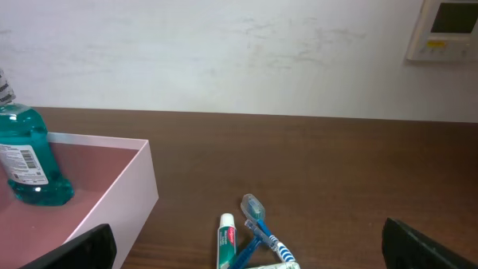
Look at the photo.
how far is the hand from the teal bottle at the finger tips 0.305 m.
Should the end effector go left or right so it's aligned with the toothpaste tube seen at (227, 231)? Left.
Along the gripper's forward direction, how far do the fingertips have left to the toothpaste tube seen at (227, 231)? 0.143 m.
How far in front of the end effector tip, along its axis, is the blue toothbrush seen at (252, 207)? 0.187 m.
Measure the sideways offset of the blue toothbrush seen at (252, 207) from the jaws. 0.016 m right.
